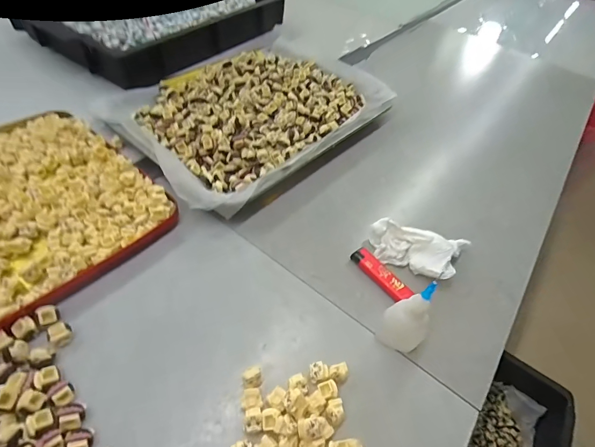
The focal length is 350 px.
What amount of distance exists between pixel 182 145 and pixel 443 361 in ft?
1.15

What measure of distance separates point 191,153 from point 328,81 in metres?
0.26

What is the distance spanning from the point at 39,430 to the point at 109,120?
1.131ft

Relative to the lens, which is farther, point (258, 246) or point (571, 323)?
point (571, 323)

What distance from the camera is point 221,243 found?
0.35 metres

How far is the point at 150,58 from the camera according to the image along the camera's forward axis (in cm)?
50.1

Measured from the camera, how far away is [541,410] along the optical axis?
840 millimetres

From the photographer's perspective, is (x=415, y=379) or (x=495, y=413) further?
(x=495, y=413)

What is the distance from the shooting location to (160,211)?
0.34m

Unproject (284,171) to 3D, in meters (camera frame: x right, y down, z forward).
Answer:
(-0.014, -0.058, 0.392)

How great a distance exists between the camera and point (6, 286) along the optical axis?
0.925ft

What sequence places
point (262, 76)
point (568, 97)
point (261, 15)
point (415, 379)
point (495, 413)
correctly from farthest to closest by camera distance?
point (568, 97), point (495, 413), point (261, 15), point (262, 76), point (415, 379)

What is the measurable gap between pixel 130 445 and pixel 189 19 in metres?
0.59

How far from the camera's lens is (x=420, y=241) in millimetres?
356

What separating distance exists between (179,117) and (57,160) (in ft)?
0.49

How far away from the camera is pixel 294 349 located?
0.948 feet

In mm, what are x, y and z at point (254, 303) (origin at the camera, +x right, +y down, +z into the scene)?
(-39, 72, 312)

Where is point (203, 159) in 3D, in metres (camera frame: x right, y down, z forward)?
(-0.109, -0.074, 0.404)

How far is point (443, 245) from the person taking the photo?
0.35 m

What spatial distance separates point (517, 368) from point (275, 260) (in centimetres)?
86.5

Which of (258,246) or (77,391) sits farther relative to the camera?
(258,246)

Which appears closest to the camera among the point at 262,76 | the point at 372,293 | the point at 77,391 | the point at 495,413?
the point at 77,391

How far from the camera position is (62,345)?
266 mm
